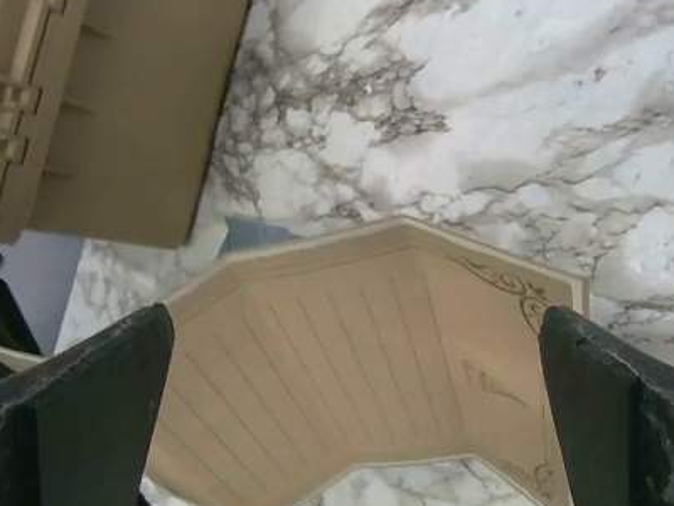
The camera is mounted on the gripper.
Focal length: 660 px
So which is further, pixel (186, 34) or pixel (474, 7)? Answer in JSON.
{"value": "pixel (186, 34)"}
Determine the additional camera distance of pixel (491, 48) over pixel (578, 424). Measure in centimeters. A rough figure will do. Answer in JSON.
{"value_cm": 29}
What's the distance from my viewpoint to pixel (332, 130)? Measure in centimeters. A rough figure will do. Answer in JSON.
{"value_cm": 51}
Is pixel (26, 48) or is pixel (636, 231) the farther one from the camera? Answer in JSON.
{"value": "pixel (26, 48)"}
